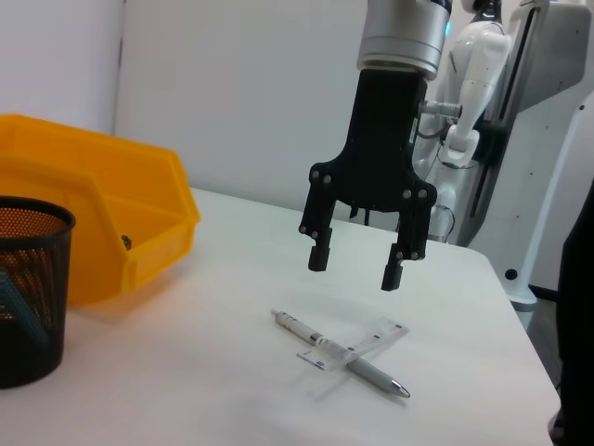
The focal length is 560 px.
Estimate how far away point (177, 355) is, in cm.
43.7
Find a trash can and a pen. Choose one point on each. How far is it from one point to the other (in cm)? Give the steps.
Trash can: at (35, 228), depth ~ 40.9 cm
Pen: at (359, 366), depth ~ 45.2 cm
Difference in the image plane ~ 26.2 cm
Depth difference = 45.2 - 40.9 = 4.3 cm
Distance = sqrt(difference in the image plane**2 + depth difference**2) = sqrt(26.2**2 + 4.3**2) = 26.6 cm
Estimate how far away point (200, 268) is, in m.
0.604
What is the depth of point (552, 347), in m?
2.403
